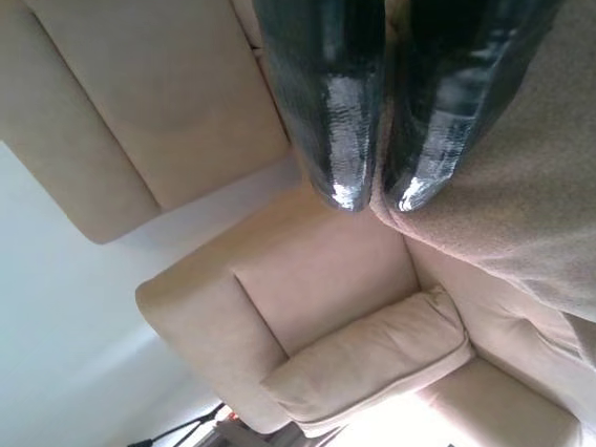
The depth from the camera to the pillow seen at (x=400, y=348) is 97.6 centimetres.
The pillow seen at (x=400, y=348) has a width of 20.0 centimetres.
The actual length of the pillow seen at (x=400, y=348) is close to 46.6 centimetres.
